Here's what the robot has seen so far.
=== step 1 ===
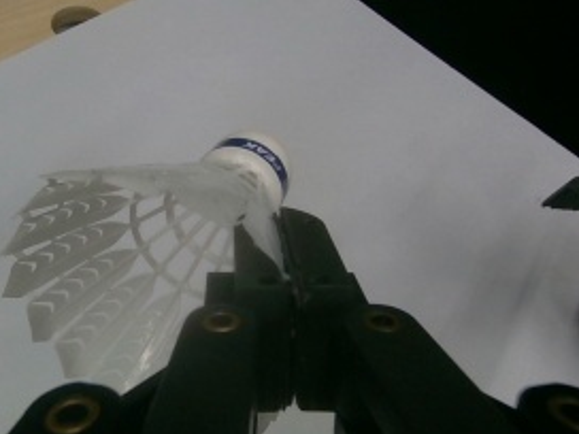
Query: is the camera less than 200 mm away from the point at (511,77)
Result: no
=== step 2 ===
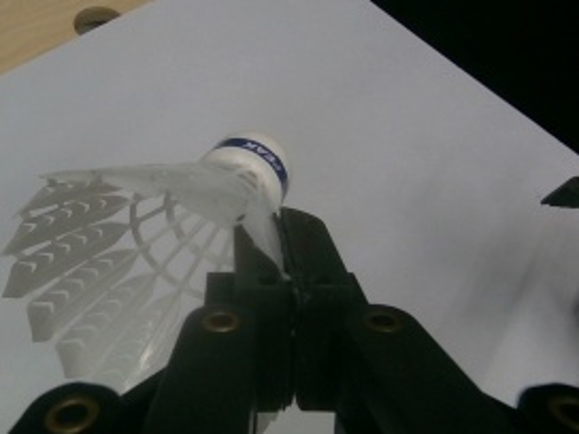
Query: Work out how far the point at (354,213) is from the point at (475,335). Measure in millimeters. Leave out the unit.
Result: 128
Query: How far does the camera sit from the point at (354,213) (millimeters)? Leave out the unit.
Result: 385
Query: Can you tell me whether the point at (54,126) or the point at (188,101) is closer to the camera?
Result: point at (54,126)
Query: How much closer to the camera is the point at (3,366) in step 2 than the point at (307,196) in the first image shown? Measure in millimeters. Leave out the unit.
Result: 108
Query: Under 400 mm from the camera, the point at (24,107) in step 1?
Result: yes
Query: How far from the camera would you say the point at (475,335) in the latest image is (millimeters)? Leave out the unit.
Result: 367
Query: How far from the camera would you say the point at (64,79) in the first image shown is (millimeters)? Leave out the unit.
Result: 342
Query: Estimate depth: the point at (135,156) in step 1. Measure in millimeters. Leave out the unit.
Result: 331
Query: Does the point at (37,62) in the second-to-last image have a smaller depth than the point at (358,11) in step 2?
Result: yes
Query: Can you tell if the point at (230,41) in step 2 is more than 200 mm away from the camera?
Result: yes
